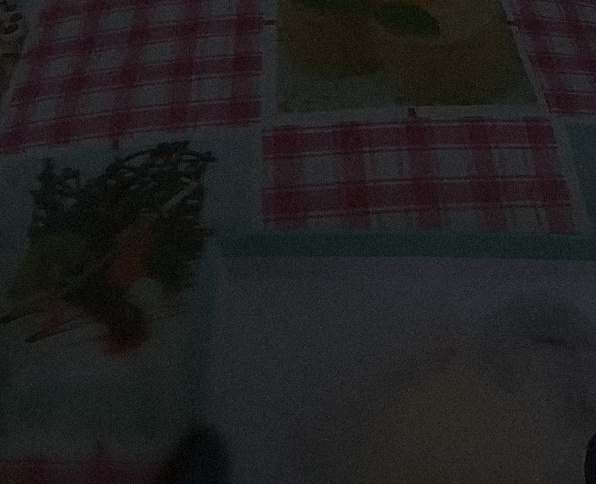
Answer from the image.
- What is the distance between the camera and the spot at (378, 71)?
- The spot at (378, 71) sits about 23.5 cm away.
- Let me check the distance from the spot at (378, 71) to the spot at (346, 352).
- It comes to 12.5 cm.
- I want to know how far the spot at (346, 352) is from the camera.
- 18.2 cm from the camera.
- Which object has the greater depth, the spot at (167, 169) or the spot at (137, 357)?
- My answer is the spot at (167, 169).
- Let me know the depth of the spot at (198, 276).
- Around 16.5 cm.
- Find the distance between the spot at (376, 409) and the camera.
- Roughly 17.3 cm.
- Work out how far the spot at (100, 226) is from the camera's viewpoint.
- I'd say 21.0 cm.
